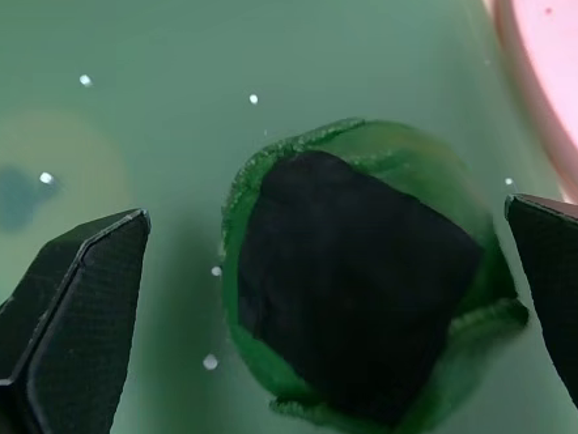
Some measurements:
What is the distance between the camera and the point at (573, 390)? Answer: The point at (573, 390) is at a depth of 85 millimetres.
What is the distance between the camera and the point at (425, 178)? Answer: The point at (425, 178) is at a depth of 95 millimetres.
What is the distance between the camera and the point at (574, 333)? Answer: The point at (574, 333) is at a depth of 83 millimetres.
What is the distance between the camera and the point at (256, 332)? Answer: The point at (256, 332) is at a depth of 91 millimetres.
